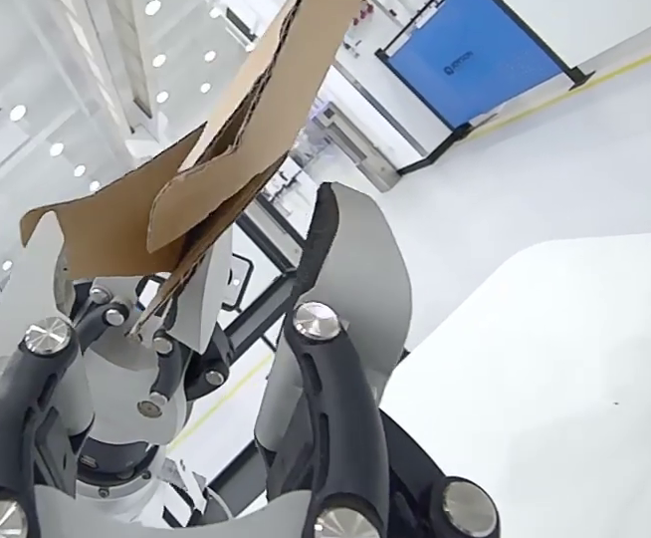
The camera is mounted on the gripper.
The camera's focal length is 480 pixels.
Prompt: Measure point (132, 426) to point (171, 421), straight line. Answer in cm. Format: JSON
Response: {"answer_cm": 1.6}

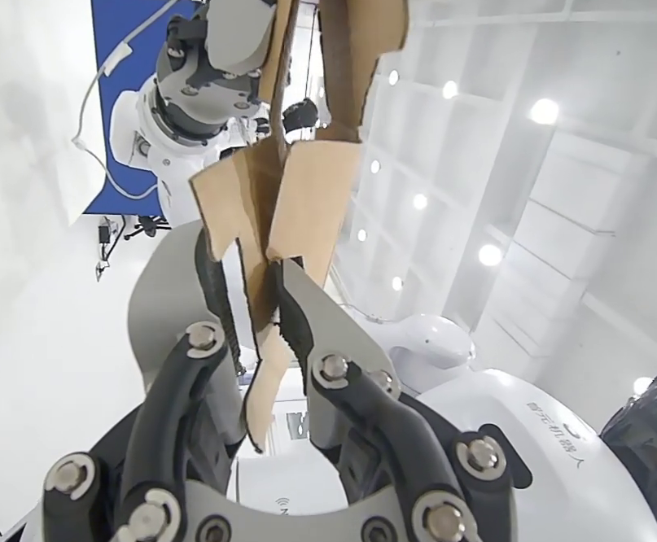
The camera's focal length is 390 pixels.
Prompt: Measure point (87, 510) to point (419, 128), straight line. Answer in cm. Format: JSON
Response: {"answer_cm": 670.3}

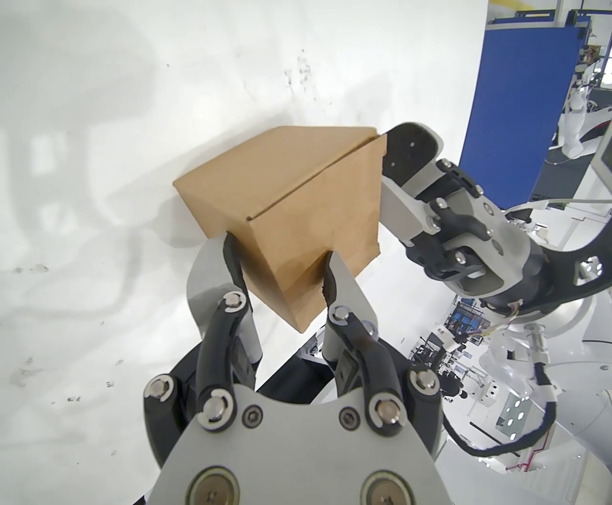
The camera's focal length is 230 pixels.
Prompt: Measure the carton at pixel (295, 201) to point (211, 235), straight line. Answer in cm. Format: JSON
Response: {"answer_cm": 7.2}

